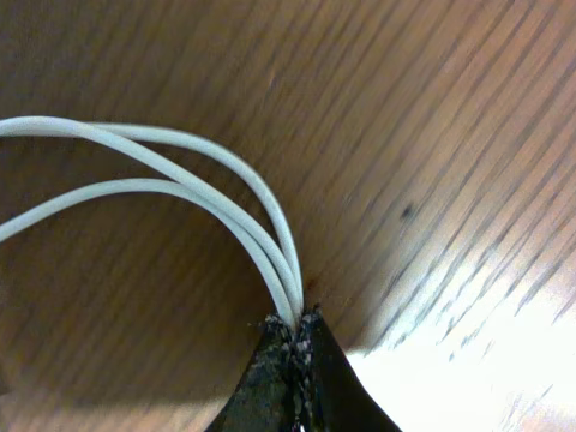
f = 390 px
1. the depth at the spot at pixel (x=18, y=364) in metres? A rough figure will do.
0.10
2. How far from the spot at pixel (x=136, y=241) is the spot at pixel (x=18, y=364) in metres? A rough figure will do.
0.04
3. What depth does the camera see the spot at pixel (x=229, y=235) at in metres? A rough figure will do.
0.09
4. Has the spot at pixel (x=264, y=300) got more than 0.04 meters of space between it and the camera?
Yes
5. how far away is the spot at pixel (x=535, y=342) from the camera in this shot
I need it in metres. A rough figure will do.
0.10
